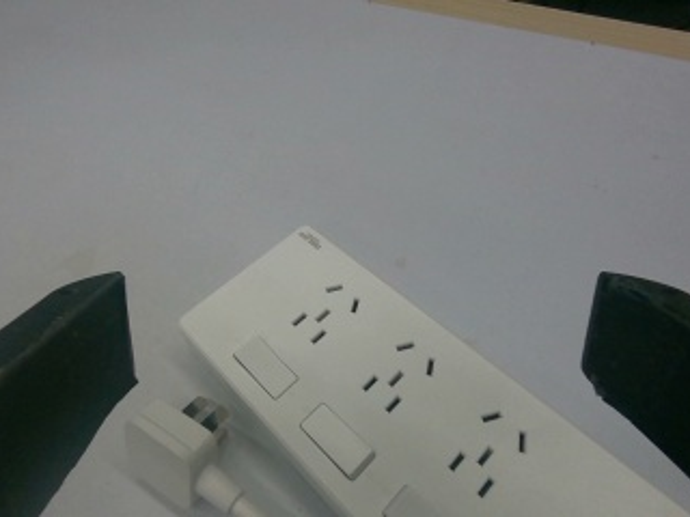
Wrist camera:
How far is the surface at [430, 451] from where the picture was taken? (in m)
0.182

distance from camera to the surface at [132, 242]? (in m)
0.278

What depth does the camera see the surface at [227, 106] at? (in m)
0.359

How far is it from the surface at [591, 65] over to the surface at [430, 451]? (in m)
0.340

How far is the surface at [354, 48] beyond the surface at [130, 149] as seen from the camera? (in m)
0.075

how far past the surface at [507, 138] is the surface at [591, 65], depth-wise
(in m)
0.051

